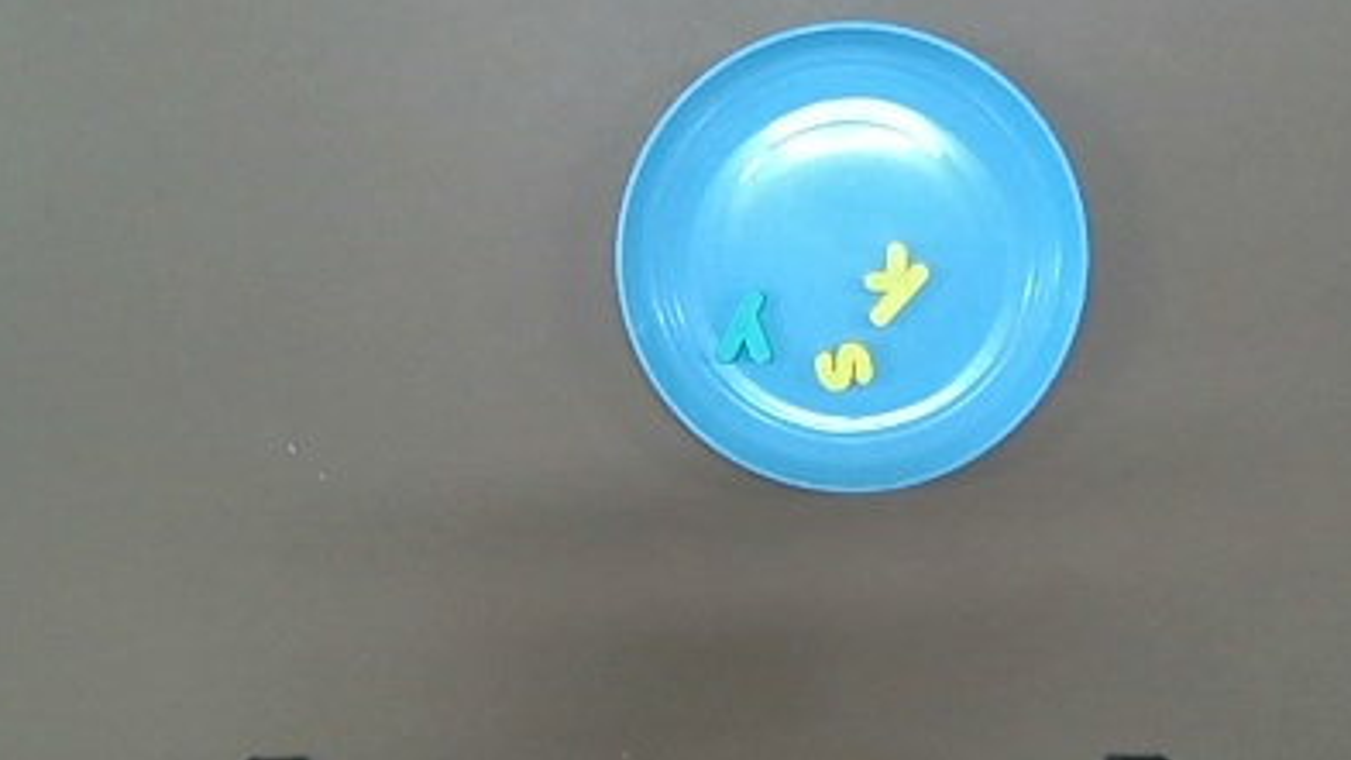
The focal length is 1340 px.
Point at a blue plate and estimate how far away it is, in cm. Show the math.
Pixel: (850, 218)
Edge pixels: (620, 257), (1088, 257)
Apparent size = 1088 − 620 = 468 px
Actual size ≈ 19.6 cm
Depth = focal length × actual size ÷ apparent size = 1340 × 19.6 ÷ 468 = 56.1 cm
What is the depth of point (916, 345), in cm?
58.0
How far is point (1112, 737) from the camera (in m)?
0.601
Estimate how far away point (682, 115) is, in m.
0.559
